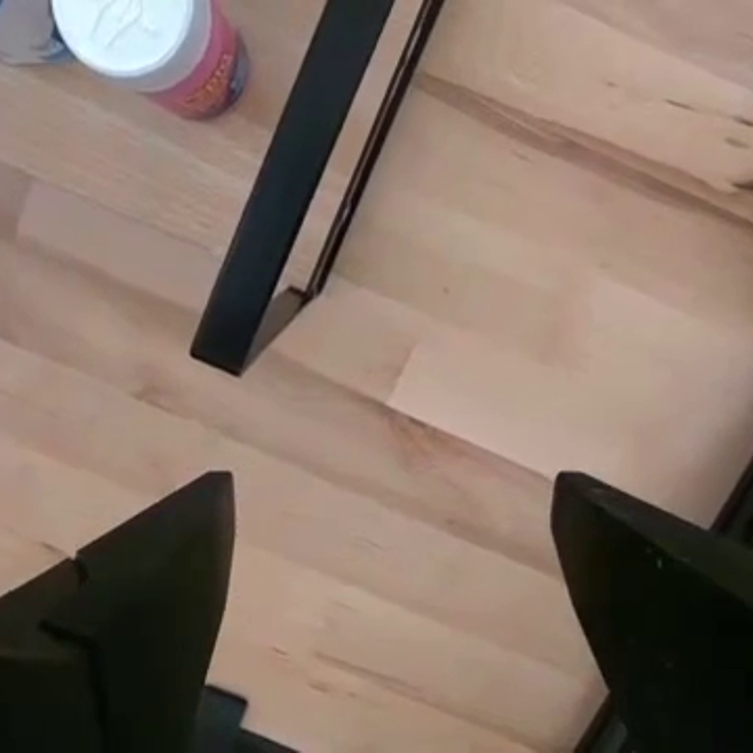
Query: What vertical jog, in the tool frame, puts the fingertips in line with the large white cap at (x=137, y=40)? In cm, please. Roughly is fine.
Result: In the gripper's own frame, the vertical correction needed to align with the large white cap at (x=137, y=40) is 8 cm up.
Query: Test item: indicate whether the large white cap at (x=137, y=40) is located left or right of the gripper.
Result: Left, I think.
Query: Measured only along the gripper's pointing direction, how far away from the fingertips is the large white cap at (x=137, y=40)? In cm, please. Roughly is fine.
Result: The large white cap at (x=137, y=40) is 10 cm ahead.
